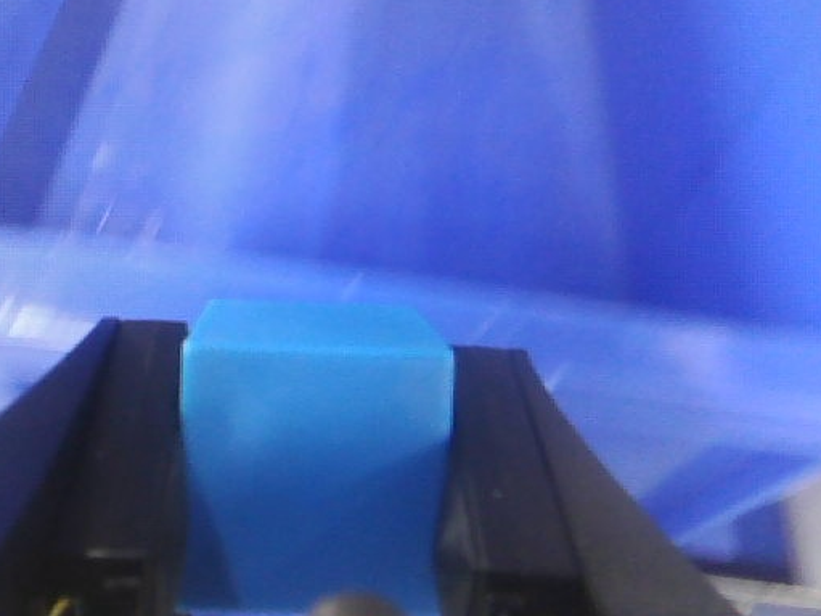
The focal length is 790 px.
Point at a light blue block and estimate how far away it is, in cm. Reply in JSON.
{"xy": [317, 406], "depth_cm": 9.3}
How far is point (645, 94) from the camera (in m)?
0.385
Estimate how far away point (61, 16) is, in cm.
45.2
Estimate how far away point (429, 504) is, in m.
0.096
